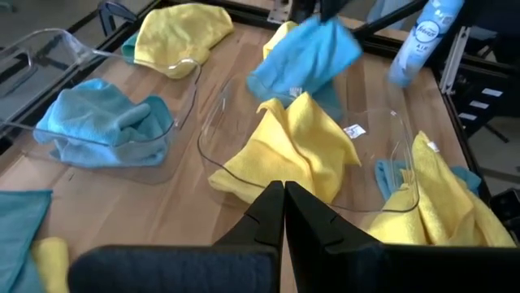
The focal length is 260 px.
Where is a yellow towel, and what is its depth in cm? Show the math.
Location: (183, 28)
Endpoints: (144, 19), (209, 48)
Apparent span = sqrt((209 - 144)^2 + (48 - 19)^2) = 71 px
Actual span: about 15.1 cm
Depth = focal length * actual span / apparent span = 260 * 15.1 / 71 = 55.3 cm
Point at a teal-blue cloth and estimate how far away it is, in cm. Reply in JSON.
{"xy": [24, 204], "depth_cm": 32.0}
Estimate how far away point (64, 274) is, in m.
0.27
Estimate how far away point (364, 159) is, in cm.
45.0
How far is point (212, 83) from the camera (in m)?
0.52
